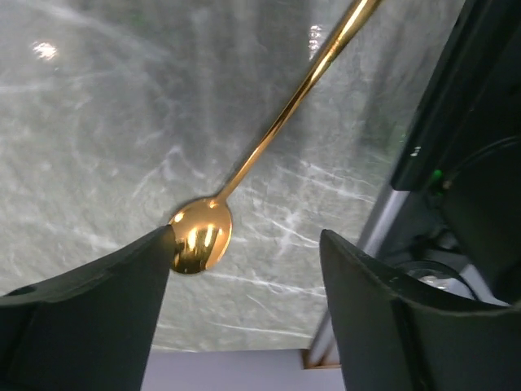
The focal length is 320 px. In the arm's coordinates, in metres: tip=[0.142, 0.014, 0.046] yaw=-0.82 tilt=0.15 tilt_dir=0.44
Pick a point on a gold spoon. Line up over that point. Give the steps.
Gold spoon: pixel (199, 236)
Spot straight below the gripper: (246, 180)
Gap right in the picture ~ -0.029 m
Gap up in the picture ~ -0.032 m
Picture right, in the arm's axes = (cos(yaw), sin(yaw)) = (cos(-0.82), sin(-0.82)) = (0.682, -0.731)
Picture up, in the arm's axes = (-sin(yaw), cos(yaw)) = (0.731, 0.682)
Move = gap right * picture right + gap up * picture up = -0.029 * (0.682, -0.731) + (-0.032) * (0.731, 0.682) = (-0.043, -0.001) m
New position = tip + move = (0.142, 0.014) + (-0.043, -0.001) = (0.099, 0.013) m
Length of the move = sqrt((-0.043)**2 + (-0.001)**2) = 0.043 m
Lined up already (within 0.02 m)? 0.043 >= 0.02, so no
